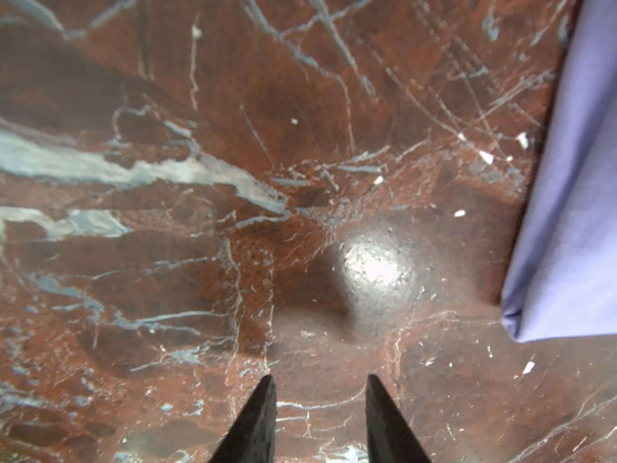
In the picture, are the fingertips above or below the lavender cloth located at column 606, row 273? below
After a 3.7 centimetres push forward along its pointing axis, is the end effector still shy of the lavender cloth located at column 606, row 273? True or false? false
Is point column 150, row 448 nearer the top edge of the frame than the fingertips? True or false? false
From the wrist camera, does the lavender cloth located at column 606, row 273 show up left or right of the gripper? right
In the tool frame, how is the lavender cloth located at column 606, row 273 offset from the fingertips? 10.1 centimetres to the right / 3.6 centimetres up / 1.6 centimetres forward
